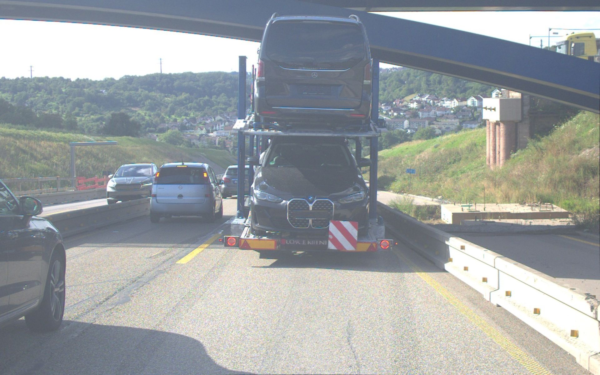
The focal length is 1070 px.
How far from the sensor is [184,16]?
1134 inches

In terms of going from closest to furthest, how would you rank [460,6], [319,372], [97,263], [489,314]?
[319,372] → [489,314] → [97,263] → [460,6]

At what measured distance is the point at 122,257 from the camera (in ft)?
56.6

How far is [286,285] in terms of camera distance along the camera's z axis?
13556mm

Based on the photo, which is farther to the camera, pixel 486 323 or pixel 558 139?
pixel 558 139

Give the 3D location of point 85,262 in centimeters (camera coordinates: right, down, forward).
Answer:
(-327, 120, 1650)

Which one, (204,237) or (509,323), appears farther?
(204,237)

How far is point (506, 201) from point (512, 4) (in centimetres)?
1015

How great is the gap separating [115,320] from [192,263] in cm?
594

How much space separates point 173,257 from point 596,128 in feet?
123

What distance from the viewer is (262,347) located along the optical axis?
8.95 m

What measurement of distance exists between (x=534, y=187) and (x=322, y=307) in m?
30.8

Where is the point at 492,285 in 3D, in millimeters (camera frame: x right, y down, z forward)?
(2255, 1173, 12435)

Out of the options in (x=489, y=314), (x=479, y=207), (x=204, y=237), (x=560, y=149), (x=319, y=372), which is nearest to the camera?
(x=319, y=372)

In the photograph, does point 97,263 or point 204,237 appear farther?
point 204,237

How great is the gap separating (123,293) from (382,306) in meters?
3.07

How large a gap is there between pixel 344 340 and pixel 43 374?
2746mm

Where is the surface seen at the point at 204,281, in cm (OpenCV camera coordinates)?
(-122, 127, 1397)

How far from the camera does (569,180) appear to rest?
43.2 metres

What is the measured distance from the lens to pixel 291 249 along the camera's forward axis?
15.8 meters

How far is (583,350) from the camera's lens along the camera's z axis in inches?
327

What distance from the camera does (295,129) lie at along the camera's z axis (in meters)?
16.8

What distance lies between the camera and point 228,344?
9.15 meters
